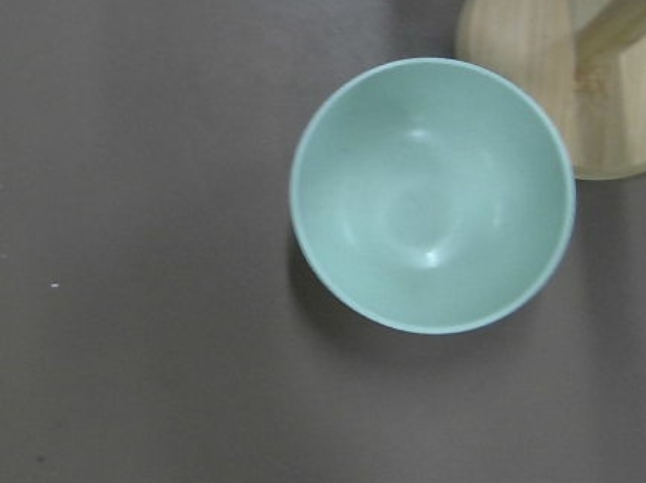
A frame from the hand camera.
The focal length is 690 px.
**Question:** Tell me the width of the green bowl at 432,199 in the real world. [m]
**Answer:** ~0.135 meters

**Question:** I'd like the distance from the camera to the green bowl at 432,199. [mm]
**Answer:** ~378 millimeters

